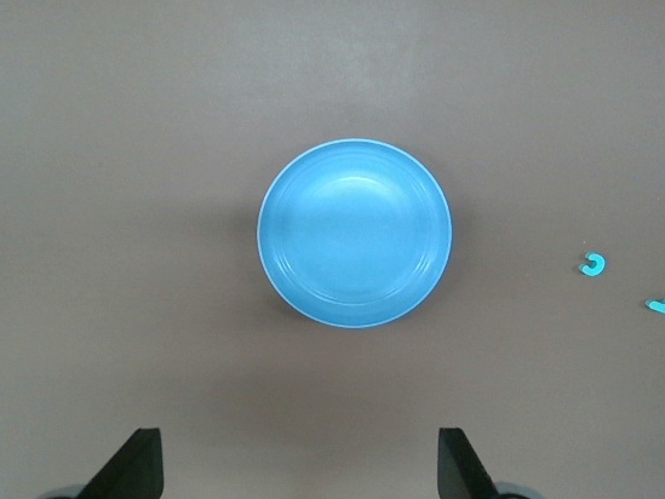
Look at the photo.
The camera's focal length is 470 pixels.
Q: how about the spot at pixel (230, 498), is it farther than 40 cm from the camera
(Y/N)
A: Y
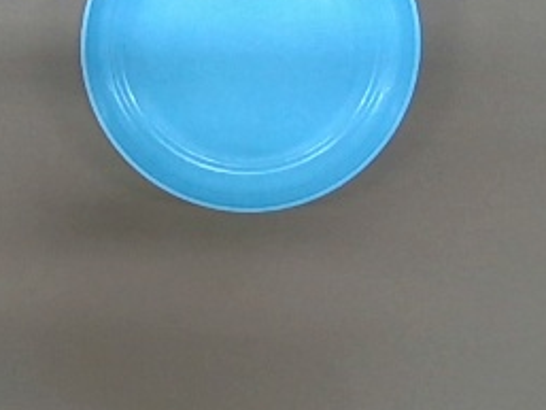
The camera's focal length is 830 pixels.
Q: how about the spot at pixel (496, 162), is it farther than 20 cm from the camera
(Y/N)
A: Y
